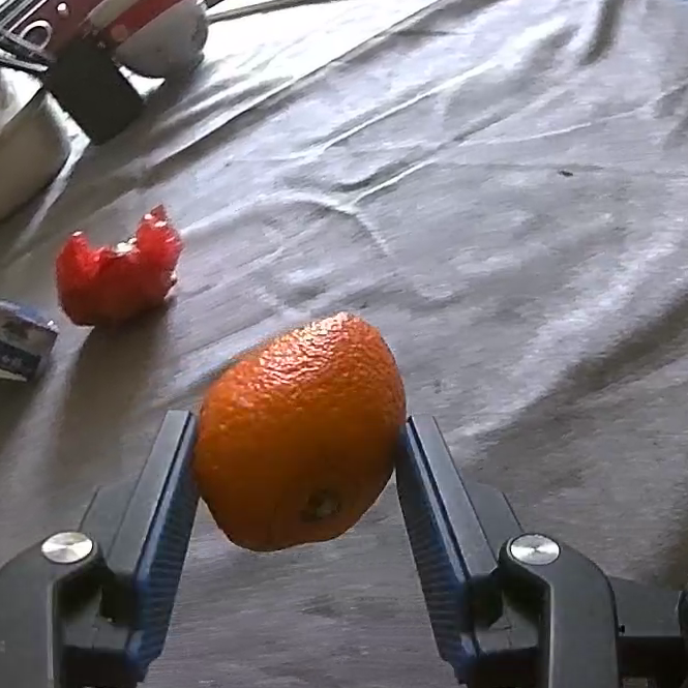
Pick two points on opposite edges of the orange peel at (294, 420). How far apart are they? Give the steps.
True size ≈ 4.0 cm
Edge pixels: (261, 345), (344, 533)
Size in the image = √((344 − 261)² + (533 − 345)²) = 206 px
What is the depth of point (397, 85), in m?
0.406
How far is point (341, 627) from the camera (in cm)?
18.3
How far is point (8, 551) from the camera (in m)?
0.285
